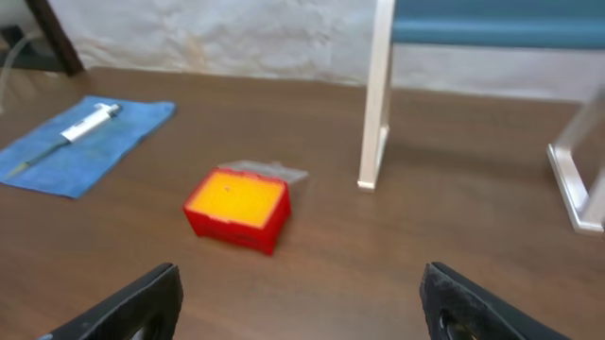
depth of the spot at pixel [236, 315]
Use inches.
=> 14 inches.
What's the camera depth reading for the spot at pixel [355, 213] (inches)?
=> 18 inches.
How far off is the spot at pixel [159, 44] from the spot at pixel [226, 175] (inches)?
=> 24 inches.
